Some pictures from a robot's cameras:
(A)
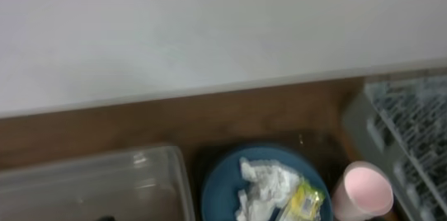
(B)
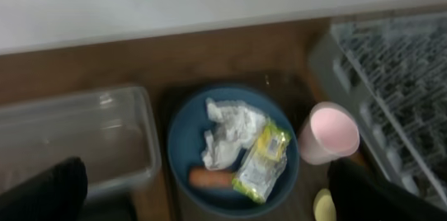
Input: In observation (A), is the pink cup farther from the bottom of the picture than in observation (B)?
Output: no
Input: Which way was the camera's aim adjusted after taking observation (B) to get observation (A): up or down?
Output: up
